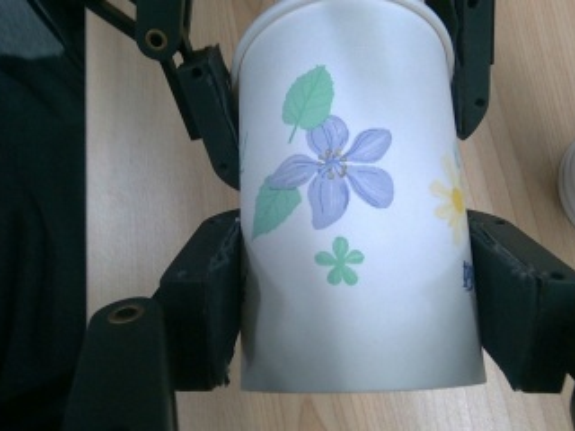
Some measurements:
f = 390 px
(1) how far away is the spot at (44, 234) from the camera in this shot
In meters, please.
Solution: 0.246
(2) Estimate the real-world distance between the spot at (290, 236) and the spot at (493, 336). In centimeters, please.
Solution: 4.6
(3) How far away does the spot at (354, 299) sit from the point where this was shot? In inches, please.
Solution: 2.6
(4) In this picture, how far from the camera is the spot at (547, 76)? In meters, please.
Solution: 0.215
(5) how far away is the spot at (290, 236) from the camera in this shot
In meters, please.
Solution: 0.073
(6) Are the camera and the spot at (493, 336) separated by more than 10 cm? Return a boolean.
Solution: False
